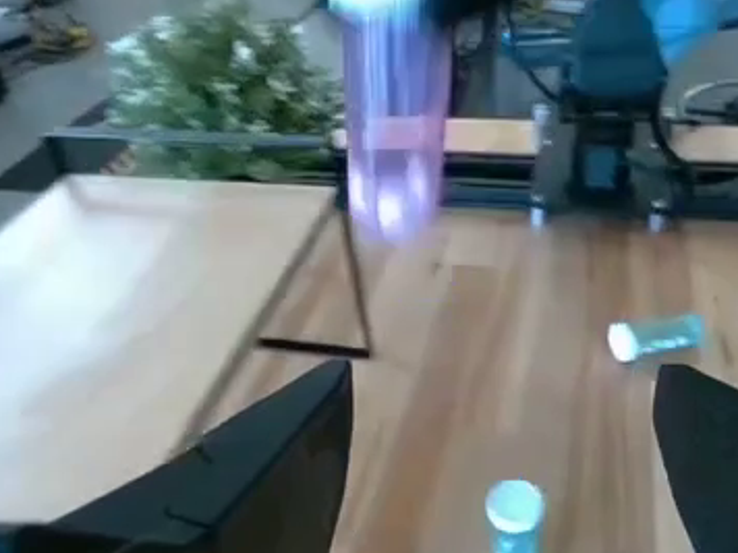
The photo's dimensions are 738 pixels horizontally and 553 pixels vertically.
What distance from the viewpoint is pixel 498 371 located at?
480mm

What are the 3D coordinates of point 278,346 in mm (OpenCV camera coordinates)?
(-68, 55, 537)

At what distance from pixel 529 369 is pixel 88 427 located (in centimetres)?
29.4

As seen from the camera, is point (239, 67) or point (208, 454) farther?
point (239, 67)

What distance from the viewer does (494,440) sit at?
43.5 centimetres

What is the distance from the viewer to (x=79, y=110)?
10.384 feet

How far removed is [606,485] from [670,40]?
363 millimetres

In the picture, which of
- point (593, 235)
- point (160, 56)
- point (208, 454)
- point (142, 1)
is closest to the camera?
point (208, 454)

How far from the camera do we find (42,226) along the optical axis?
17.30 inches

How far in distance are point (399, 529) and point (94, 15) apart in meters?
4.34

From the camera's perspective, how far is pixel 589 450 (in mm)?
415

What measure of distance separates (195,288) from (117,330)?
0.04 metres

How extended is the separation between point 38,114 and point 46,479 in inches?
129.44

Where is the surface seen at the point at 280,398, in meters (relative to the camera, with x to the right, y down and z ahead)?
(-0.011, 0.016, 0.091)

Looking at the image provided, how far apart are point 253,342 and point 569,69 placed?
37.8 cm

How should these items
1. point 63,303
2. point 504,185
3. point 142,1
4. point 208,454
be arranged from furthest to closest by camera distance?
point 142,1, point 504,185, point 63,303, point 208,454

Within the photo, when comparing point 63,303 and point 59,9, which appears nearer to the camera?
point 63,303

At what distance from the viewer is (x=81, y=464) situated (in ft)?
0.93

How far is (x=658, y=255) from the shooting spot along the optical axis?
550 millimetres

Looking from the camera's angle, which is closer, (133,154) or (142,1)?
(133,154)

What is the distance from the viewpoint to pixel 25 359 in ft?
1.12

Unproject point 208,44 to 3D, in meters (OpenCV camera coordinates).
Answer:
(-0.118, -0.174, 0.523)

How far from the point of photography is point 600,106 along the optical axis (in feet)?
1.82
